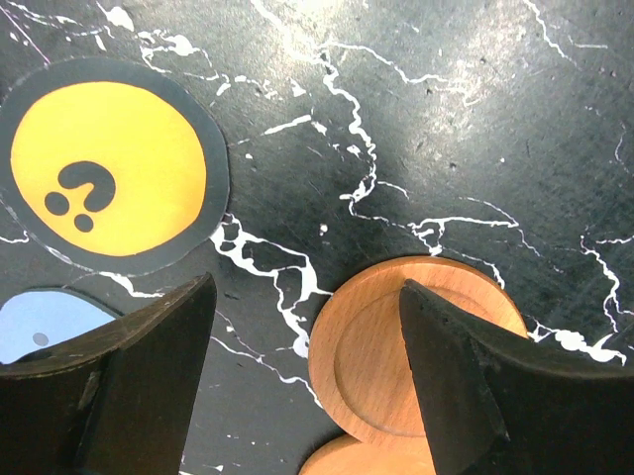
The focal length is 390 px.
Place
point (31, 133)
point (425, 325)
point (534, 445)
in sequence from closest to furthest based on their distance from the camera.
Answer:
point (534, 445)
point (425, 325)
point (31, 133)

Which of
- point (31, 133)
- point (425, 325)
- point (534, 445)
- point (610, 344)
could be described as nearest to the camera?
point (534, 445)

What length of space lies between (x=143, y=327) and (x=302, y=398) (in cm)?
10.6

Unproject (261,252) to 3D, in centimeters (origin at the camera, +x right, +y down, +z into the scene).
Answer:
(-1.9, 0.5, 15.6)

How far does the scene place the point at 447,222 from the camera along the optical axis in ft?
0.489

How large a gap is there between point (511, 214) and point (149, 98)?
0.141 metres

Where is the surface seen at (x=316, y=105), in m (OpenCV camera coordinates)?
(0.002, -0.047, 0.137)

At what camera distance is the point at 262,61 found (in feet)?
0.435

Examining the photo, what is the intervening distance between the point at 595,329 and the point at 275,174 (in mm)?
148

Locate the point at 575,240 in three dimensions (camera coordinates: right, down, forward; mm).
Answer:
(104, 0, 150)

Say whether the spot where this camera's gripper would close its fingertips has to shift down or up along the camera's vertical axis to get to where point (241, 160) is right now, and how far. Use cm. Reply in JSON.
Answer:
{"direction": "up", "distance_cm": 4.8}

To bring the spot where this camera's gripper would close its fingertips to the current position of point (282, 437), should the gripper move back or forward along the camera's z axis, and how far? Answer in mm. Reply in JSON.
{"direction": "forward", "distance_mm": 38}

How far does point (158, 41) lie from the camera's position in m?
0.132

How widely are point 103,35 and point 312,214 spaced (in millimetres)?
95

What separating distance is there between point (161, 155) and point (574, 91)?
14.8 cm

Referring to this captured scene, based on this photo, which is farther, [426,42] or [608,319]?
[608,319]

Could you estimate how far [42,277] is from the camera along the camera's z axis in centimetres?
16.3

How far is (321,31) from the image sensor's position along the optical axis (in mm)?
129

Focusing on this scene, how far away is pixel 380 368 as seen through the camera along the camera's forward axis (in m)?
0.165

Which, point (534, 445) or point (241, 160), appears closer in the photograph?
point (534, 445)

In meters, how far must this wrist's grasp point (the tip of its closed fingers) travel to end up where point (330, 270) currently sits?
0.015

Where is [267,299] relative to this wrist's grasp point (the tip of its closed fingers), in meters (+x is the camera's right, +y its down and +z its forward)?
(-0.016, 0.006, 0.013)

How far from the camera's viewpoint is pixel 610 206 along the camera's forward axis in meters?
0.145

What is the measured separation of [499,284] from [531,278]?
0.013 meters

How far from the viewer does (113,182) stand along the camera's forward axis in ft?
0.485

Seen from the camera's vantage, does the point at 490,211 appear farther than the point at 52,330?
No

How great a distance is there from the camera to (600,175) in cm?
14.1
